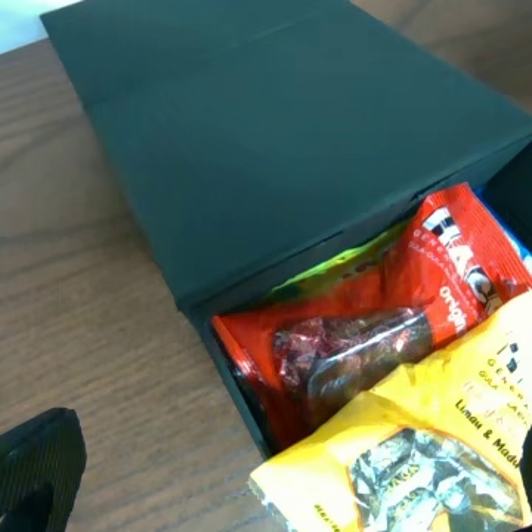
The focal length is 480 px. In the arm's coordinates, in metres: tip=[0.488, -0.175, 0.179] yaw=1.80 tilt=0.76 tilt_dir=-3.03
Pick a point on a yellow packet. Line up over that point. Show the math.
Yellow packet: at (405, 466)
Where the gripper would land: (264, 422)
Error right in the picture ≈ 0.055 m
Error up in the picture ≈ -0.016 m
Picture right, in the arm's axes = (cos(yaw), sin(yaw)) = (cos(1.80), sin(1.80)) = (-0.227, 0.974)
Picture up, in the arm's axes = (-sin(yaw), cos(yaw)) = (-0.974, -0.227)
Move = error right × picture right + error up × picture up = 0.055 × (-0.227, 0.974) + (-0.016) × (-0.974, -0.227) = (0.003, 0.057) m
Goal = tip + move = (0.488, -0.175) + (0.003, 0.057) = (0.491, -0.118) m
Length of the move = √(0.003² + 0.057²) = 0.057 m
Already lined up (within 0.02 m)? 0.057 ≥ 0.02, so no
